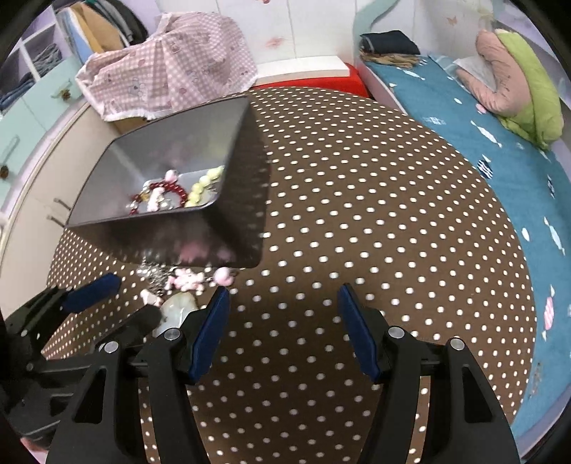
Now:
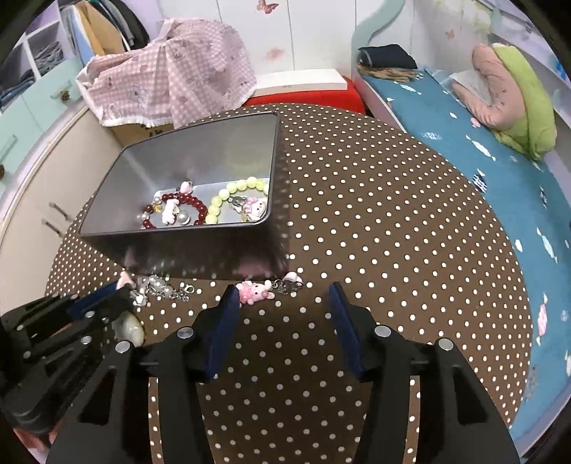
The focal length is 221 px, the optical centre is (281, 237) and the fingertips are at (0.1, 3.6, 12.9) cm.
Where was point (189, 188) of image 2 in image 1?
[174, 177]
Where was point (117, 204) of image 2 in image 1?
[106, 195]
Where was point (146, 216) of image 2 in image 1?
[134, 206]
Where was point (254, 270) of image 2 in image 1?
[223, 254]
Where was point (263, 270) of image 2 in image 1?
[230, 253]
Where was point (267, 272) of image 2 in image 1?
[236, 257]
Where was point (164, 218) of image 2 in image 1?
[149, 207]
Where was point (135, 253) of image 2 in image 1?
[121, 241]
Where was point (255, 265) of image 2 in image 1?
[224, 248]
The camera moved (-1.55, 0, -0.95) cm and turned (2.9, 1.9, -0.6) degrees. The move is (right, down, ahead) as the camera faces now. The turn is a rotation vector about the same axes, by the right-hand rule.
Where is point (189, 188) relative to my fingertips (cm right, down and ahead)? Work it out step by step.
In image 1: (174, 177)
Lens distortion: too large to triangulate
Depth ≈ 19.3 cm
Right of the camera ≈ -8.7 cm
Down from the camera ≈ -4.6 cm
Offset = (right, down, depth) - fingertips = (-8.7, -4.6, 19.3) - (0.1, 3.6, 12.9) = (-8.8, -8.2, 6.4) cm
Between the fingers? no
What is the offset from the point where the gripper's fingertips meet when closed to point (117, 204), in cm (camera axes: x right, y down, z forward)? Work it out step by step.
In image 1: (106, 195)
Lens distortion: too large to triangulate
Depth ≈ 15.0 cm
Right of the camera ≈ -14.1 cm
Down from the camera ≈ -2.8 cm
Offset = (right, down, depth) - fingertips = (-14.1, -2.8, 15.0) - (0.1, 3.6, 12.9) = (-14.2, -6.4, 2.1) cm
Between the fingers? no
